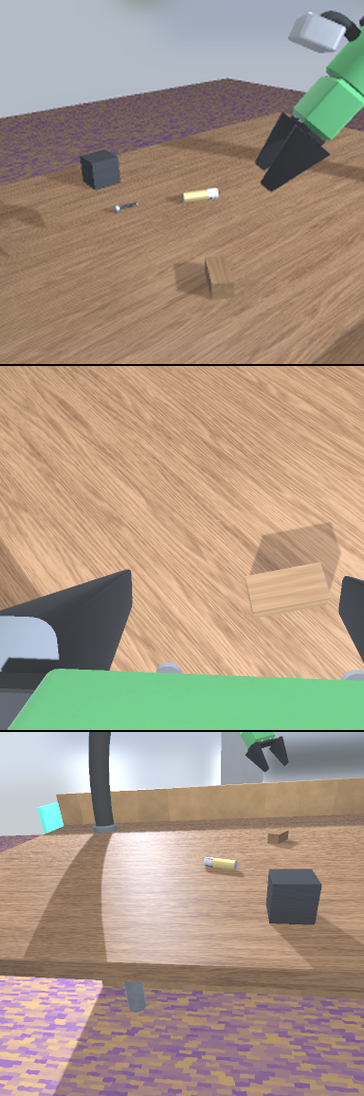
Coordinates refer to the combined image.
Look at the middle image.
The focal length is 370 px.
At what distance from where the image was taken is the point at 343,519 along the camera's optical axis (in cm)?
33.0

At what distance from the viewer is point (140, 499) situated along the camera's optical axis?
377 mm

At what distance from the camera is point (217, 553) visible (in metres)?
0.340

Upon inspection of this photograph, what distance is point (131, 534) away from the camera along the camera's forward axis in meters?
0.363

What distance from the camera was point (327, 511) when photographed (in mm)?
336

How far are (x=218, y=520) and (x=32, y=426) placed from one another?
0.839 feet

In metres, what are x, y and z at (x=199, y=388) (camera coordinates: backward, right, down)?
(-0.420, 0.020, -0.182)

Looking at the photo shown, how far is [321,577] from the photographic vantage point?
0.946 feet

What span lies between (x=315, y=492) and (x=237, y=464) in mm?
82

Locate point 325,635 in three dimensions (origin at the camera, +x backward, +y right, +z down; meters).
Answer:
(-0.296, 0.117, 0.072)

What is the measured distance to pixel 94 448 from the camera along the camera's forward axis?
41.3cm

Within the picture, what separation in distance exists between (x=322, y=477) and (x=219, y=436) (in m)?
0.115

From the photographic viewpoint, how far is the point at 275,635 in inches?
11.93

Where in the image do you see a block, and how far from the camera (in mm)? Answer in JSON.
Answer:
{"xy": [287, 590], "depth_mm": 290}
